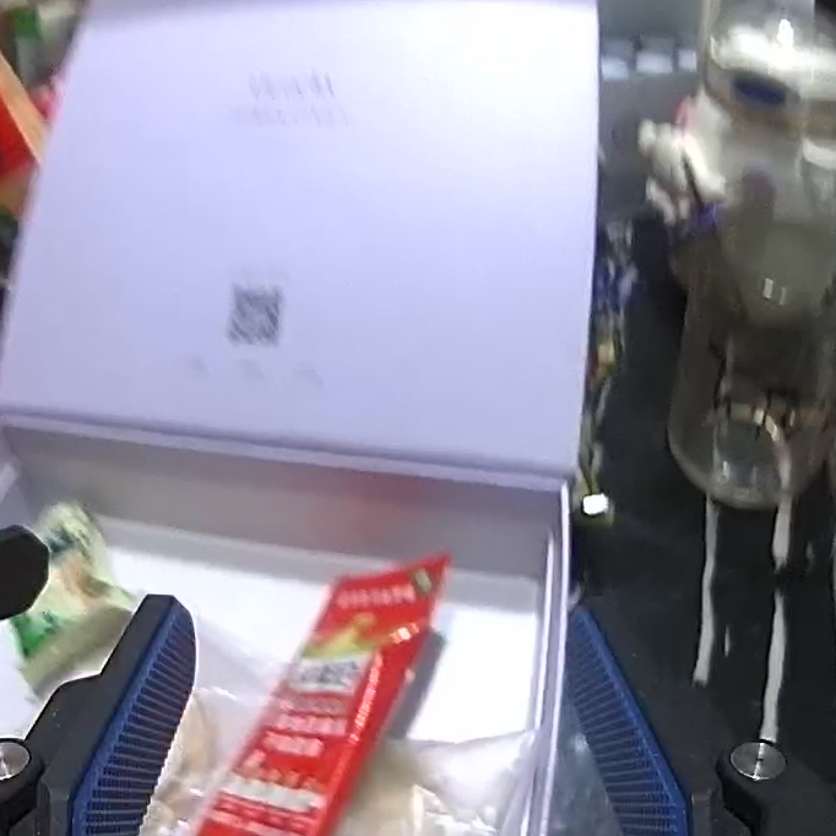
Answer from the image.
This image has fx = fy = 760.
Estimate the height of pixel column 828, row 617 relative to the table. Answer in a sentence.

Its height is 0.0 cm.

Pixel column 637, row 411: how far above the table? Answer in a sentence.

Its height is 0.0 cm.

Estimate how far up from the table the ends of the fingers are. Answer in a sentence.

The drop is 12.4 cm.

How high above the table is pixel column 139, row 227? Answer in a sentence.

It's 10.8 cm up.

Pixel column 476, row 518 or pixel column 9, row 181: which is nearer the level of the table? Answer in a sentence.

It's pixel column 476, row 518.

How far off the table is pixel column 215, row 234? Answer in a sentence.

Its height is 10.6 cm.

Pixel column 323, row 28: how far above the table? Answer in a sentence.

It's 16.3 cm up.

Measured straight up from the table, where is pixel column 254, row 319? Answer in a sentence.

It's 8.7 cm up.

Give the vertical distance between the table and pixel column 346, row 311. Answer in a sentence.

It's 9.0 cm up.

